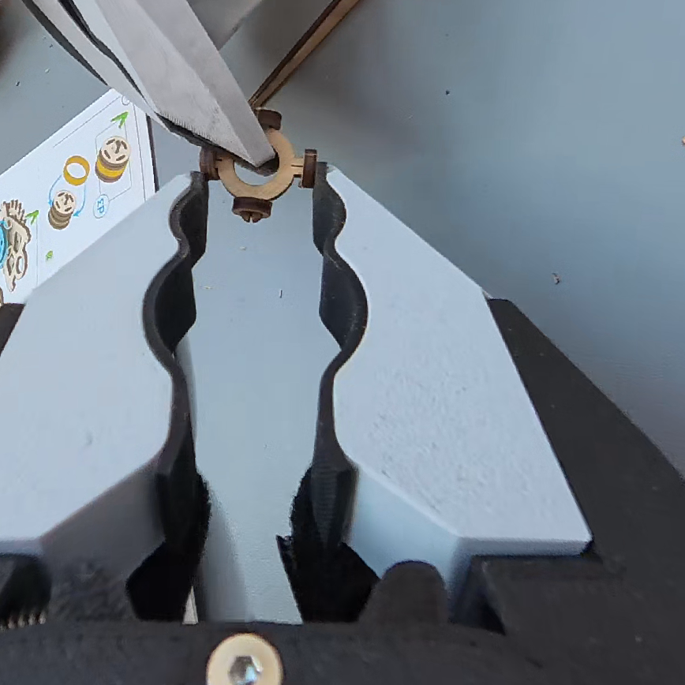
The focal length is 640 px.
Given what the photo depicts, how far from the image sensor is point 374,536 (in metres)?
0.08

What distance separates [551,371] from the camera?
88mm

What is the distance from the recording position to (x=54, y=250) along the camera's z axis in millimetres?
249

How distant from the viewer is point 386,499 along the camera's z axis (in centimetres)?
7.3

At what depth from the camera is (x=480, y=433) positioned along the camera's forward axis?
80 mm
